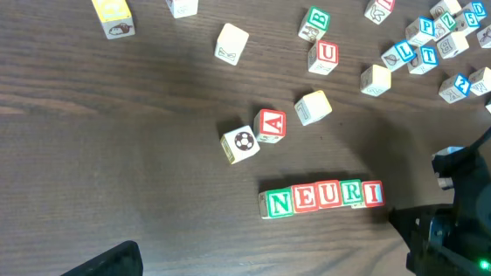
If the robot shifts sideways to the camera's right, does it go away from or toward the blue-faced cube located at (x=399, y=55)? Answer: toward
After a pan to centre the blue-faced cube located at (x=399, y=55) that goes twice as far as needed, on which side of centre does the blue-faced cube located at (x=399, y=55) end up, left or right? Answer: left
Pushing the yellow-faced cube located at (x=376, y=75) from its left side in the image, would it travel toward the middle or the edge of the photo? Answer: the edge
